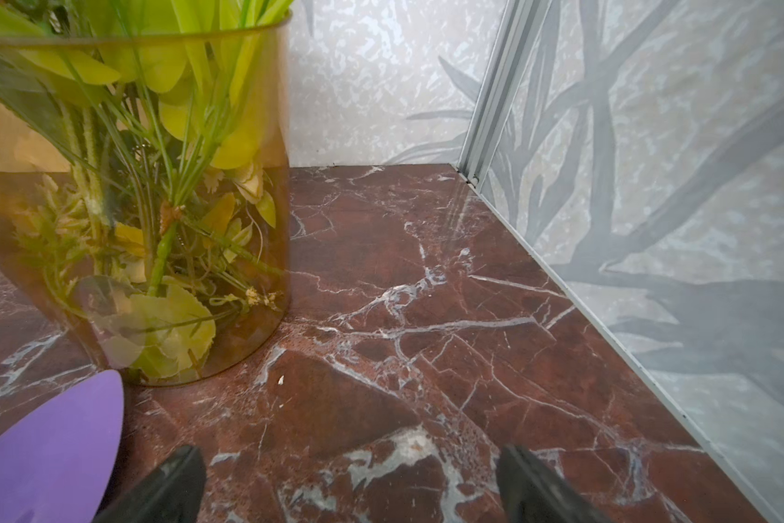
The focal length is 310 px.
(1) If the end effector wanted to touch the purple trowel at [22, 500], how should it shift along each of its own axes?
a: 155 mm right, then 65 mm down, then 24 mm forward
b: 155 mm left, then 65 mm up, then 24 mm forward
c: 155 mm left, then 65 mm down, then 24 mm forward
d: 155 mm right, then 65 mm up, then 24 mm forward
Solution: c
